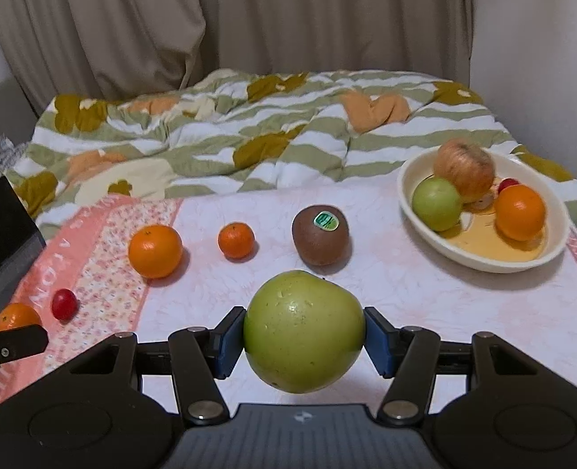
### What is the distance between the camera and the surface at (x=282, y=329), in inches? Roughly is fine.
4 in

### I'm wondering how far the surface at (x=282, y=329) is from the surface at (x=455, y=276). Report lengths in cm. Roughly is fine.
22 cm

